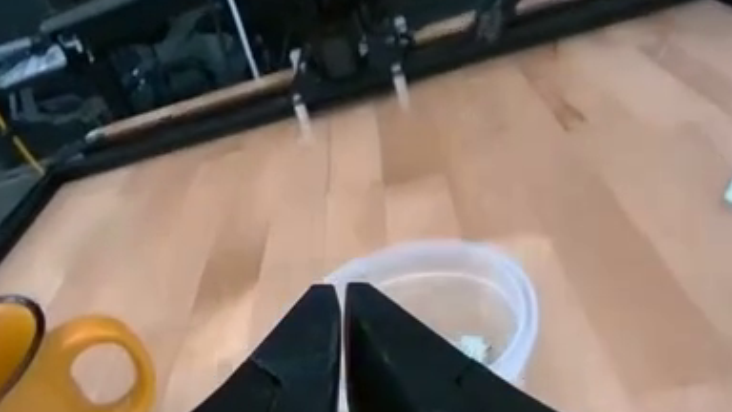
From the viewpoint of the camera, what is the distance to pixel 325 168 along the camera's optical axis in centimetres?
55.4

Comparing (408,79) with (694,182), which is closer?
(694,182)

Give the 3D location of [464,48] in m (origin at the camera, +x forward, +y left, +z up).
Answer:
(0.661, -0.099, 0.163)

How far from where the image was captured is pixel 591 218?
0.395 m

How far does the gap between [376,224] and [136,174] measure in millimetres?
353

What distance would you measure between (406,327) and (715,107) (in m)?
0.456

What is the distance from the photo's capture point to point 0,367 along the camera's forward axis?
0.302 meters

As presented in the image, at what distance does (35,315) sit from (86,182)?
460mm

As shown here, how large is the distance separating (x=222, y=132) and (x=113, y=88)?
1756 mm

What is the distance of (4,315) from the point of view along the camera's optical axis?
0.297 metres

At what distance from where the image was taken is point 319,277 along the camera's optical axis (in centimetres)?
41.4

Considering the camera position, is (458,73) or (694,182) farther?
(458,73)

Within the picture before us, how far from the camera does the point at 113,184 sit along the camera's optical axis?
0.666 meters

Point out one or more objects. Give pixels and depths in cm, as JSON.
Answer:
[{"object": "whitish bin", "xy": [439, 290], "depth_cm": 32.1}]

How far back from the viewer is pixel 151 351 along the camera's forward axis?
39.2cm

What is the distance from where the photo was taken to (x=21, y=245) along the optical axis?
59.5cm

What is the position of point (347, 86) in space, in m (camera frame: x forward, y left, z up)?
(0.664, 0.021, 0.127)

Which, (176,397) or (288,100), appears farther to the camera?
(288,100)
